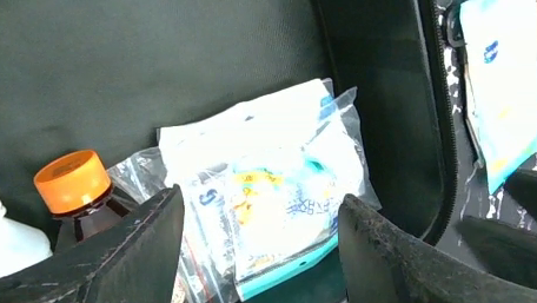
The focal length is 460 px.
Lining my fingers up with the bag at pixel (90, 2) takes a sideways move of eighty-one millimetres left.
In the pointing direction, the distance still to close between the jaws and the bag at pixel (90, 2) is one hundred seven millimetres.
